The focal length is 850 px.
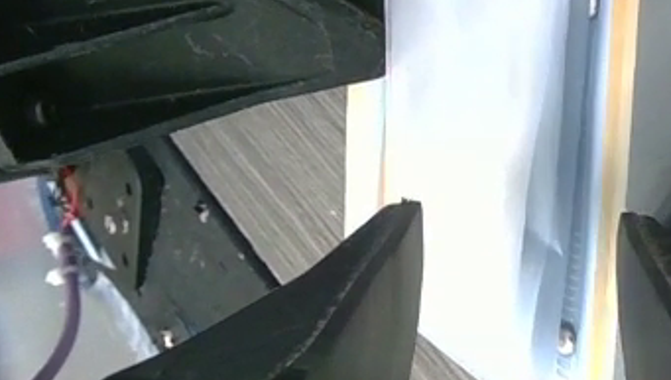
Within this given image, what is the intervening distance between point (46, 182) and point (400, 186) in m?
0.328

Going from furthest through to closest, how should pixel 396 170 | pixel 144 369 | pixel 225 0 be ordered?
pixel 396 170 > pixel 225 0 > pixel 144 369

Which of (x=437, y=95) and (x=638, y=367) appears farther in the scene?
(x=437, y=95)

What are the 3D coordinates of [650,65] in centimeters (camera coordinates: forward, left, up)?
(13.9, -5.4, 2.1)

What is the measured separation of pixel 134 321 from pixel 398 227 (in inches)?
12.39

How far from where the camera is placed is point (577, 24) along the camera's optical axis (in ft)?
0.496

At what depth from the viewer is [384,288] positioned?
122 mm

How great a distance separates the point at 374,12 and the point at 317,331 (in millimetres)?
114

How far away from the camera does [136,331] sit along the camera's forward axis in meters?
0.429

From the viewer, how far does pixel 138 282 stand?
399 mm

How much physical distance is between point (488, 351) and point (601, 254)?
0.147 feet

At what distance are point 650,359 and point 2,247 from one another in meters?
0.596

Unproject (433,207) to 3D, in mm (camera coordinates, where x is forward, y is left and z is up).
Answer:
(199, -23, -4)

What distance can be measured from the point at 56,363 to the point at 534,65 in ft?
1.047

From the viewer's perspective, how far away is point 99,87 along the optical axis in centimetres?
18.9

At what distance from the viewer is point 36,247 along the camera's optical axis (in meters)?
0.564

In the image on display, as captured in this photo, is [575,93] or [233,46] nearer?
[575,93]

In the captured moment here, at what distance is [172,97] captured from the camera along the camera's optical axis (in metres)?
0.191

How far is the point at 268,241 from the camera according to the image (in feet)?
0.978

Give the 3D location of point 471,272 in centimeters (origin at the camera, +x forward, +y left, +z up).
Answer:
(19.3, -3.1, -1.9)

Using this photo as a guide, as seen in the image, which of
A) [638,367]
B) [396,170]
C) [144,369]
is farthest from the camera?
[396,170]

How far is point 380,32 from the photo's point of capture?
18.5 centimetres

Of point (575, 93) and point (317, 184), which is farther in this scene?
point (317, 184)
